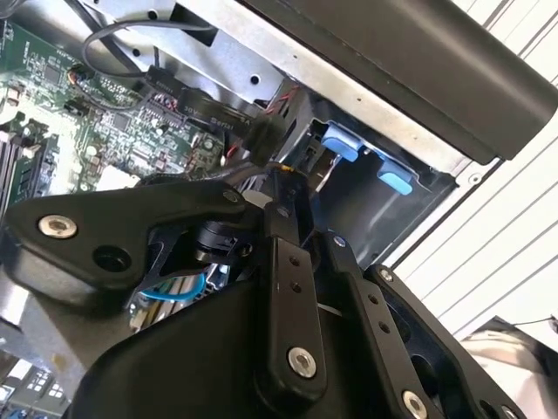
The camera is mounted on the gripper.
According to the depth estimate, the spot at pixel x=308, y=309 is 0.081m from the camera.
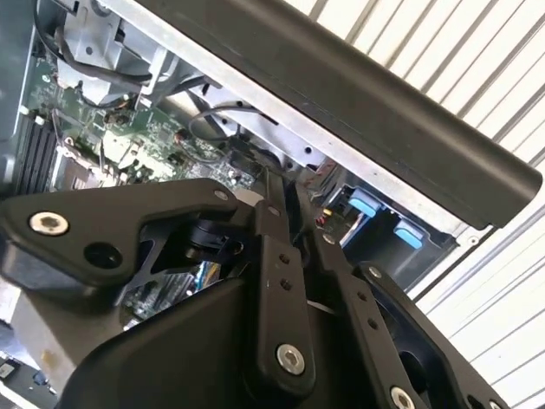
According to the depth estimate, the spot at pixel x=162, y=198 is 0.097m from the camera.
